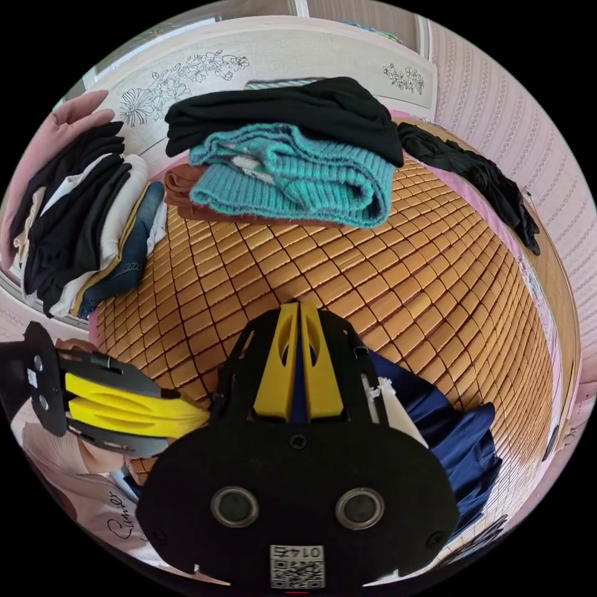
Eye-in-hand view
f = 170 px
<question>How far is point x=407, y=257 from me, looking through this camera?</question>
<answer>20.1 cm</answer>
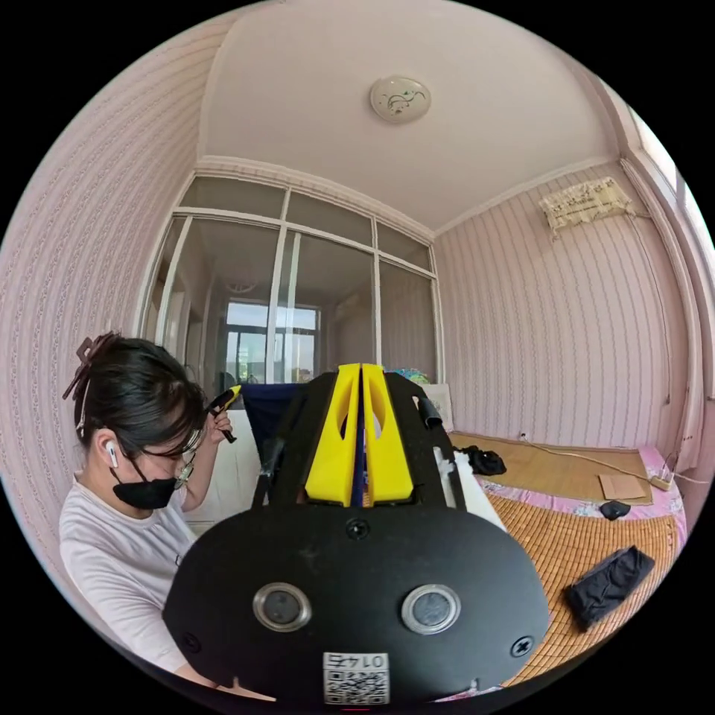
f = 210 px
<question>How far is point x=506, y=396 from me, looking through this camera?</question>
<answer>173.6 cm</answer>
